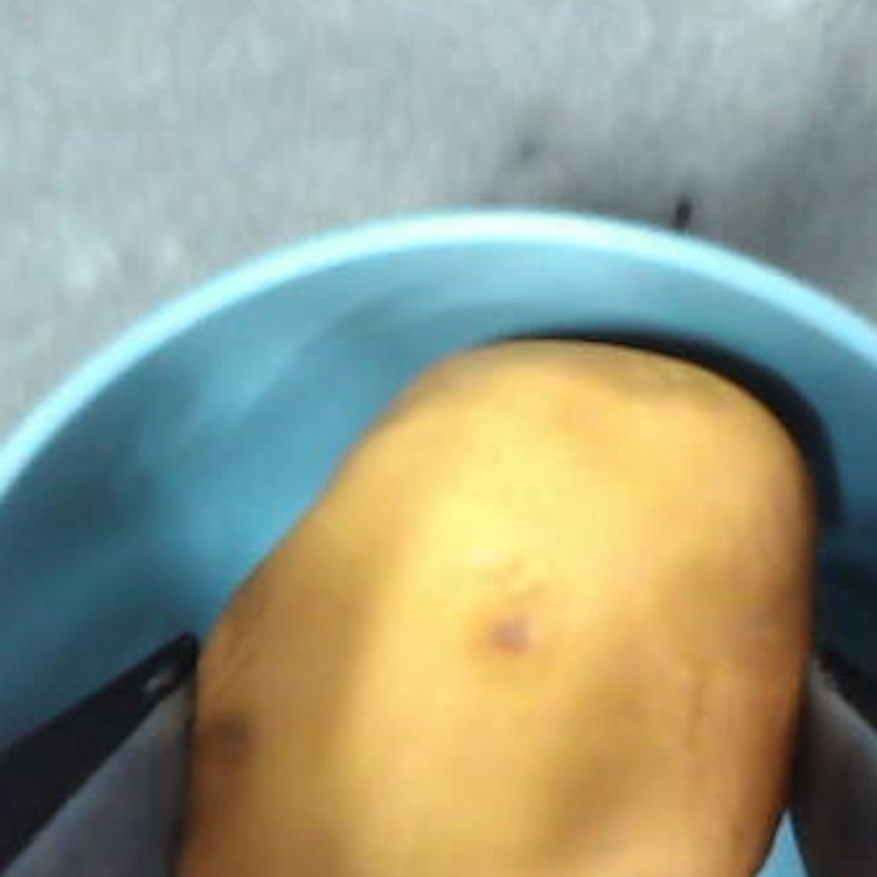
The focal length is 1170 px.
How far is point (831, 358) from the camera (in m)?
0.115
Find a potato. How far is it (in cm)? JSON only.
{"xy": [499, 703], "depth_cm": 9.9}
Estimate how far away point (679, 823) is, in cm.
10.0
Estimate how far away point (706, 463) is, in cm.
11.2
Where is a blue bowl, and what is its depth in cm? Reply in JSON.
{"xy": [103, 536], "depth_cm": 13.2}
